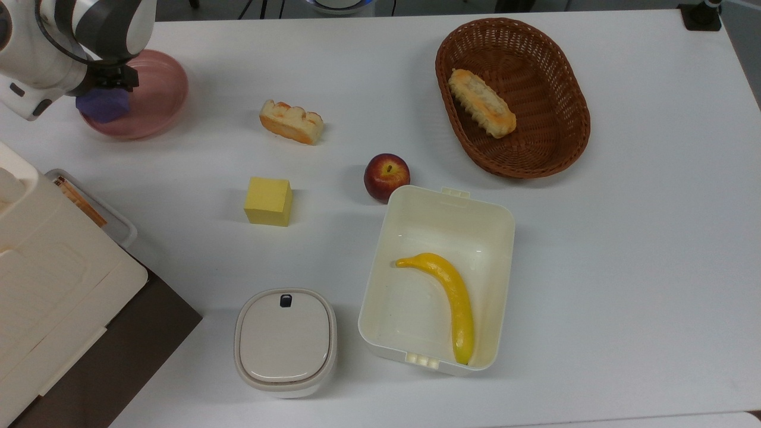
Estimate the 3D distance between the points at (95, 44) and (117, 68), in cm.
20.0
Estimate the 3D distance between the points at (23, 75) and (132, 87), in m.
0.28
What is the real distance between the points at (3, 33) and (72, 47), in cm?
13.7
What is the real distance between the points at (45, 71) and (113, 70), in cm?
17.1
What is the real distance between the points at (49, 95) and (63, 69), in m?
0.05
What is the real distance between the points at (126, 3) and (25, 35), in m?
0.12
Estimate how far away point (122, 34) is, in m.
0.65
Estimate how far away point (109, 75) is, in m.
0.84
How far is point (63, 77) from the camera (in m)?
0.72
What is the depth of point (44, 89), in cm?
72.8
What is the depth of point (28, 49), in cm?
62.2
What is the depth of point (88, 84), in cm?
80.2
